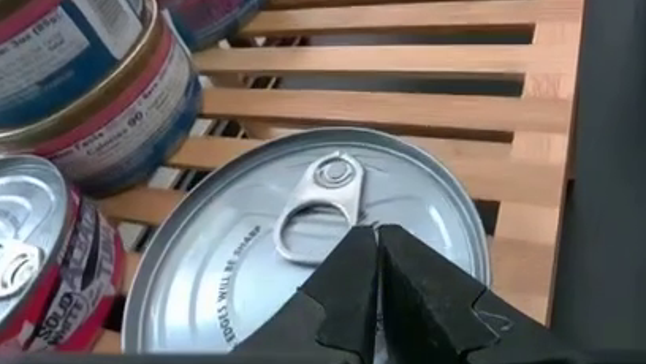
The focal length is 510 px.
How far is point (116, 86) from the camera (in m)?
0.172
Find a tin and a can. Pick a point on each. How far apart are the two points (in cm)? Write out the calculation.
Tin: pixel (239, 244), depth: about 13.6 cm
Can: pixel (7, 24), depth: about 14.4 cm
Offset in the image plane: about 9.1 cm
Depth offset = 14.4 - 13.6 = 0.8 cm
Distance = sqrt(offset in the image plane^2 + depth offset^2) = sqrt(9.1^2 + 0.8^2) = 9.1 cm
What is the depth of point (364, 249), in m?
0.091
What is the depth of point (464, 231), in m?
0.120
